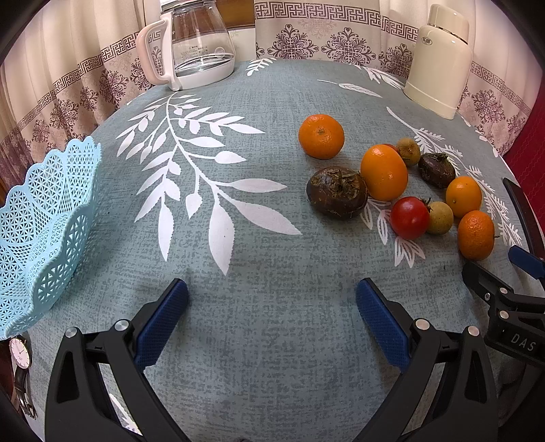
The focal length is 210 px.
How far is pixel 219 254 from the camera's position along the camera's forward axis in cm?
12.3

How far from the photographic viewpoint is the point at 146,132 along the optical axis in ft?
0.707

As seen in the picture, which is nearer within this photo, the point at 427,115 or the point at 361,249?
the point at 361,249

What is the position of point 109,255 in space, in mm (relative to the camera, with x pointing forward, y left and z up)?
(122, 120, -24)

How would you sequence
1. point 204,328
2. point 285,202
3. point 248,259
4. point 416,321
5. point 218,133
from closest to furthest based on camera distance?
1. point 416,321
2. point 204,328
3. point 248,259
4. point 285,202
5. point 218,133

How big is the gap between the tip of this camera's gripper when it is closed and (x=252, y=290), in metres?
0.023

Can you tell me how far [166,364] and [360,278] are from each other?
0.120m

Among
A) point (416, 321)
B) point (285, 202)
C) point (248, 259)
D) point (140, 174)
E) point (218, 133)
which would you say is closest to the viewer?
point (416, 321)

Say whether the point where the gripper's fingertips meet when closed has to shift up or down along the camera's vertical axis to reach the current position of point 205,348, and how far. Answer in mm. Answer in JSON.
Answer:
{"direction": "down", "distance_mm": 29}

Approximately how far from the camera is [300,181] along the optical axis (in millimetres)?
157

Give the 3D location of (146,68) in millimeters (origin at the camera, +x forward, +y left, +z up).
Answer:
(239, 213, 267)

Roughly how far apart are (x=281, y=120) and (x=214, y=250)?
162mm

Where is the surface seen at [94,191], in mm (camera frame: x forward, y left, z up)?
(100, 116, 21)

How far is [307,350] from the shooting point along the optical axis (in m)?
0.088

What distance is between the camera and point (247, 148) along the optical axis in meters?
0.182

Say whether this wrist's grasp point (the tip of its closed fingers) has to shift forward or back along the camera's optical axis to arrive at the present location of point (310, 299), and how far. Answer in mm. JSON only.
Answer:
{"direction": "back", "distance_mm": 25}

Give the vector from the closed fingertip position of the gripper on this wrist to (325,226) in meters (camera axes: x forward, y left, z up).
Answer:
(0.002, -0.036, 0.032)

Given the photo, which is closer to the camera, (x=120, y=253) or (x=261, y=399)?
(x=261, y=399)

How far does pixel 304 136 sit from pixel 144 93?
1.326ft

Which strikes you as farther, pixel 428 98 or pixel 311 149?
pixel 428 98

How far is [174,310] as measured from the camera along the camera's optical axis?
90 mm

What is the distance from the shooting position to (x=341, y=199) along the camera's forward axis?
123 mm

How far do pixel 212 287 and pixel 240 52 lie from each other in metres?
0.611

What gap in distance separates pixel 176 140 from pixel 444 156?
27.5 cm

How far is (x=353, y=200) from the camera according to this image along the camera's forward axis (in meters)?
0.122

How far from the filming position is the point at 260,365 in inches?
3.33

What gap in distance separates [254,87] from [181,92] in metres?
0.140
